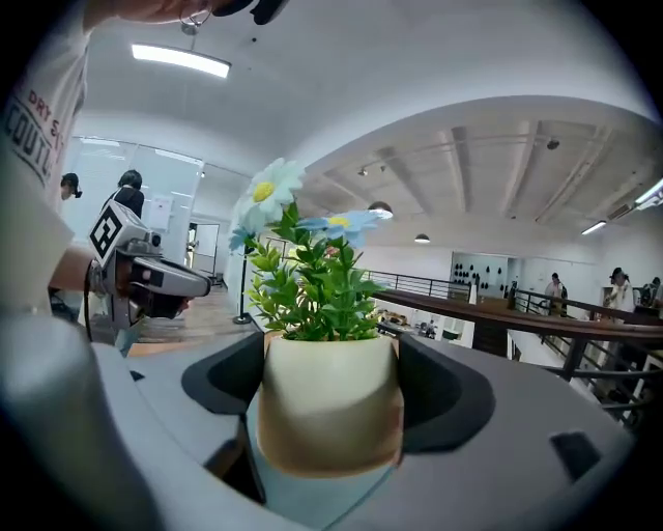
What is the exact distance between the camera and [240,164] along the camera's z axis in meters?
2.130

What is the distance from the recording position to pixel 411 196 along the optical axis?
15.117 feet

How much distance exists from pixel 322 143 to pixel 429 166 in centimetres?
318.0

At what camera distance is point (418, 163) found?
10.289ft

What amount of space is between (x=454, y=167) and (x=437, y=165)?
0.426 meters

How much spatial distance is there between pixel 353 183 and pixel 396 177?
1273 mm

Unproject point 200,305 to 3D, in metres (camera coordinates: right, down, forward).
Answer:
(-2.546, 0.825, 2.443)

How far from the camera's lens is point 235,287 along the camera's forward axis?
8.218 ft

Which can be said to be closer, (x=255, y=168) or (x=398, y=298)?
(x=398, y=298)

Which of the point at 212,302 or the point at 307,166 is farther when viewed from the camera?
the point at 212,302

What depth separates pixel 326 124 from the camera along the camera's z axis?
58.34 inches

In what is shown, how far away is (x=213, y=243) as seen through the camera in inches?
144.94

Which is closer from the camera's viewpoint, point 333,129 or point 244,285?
point 333,129

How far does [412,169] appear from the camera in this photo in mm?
3421

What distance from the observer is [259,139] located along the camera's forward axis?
2.243 meters

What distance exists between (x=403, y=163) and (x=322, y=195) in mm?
2918

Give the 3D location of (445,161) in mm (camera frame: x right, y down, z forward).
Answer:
(2640, -2362, 2803)

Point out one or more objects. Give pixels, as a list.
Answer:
- flower pot (329, 404)
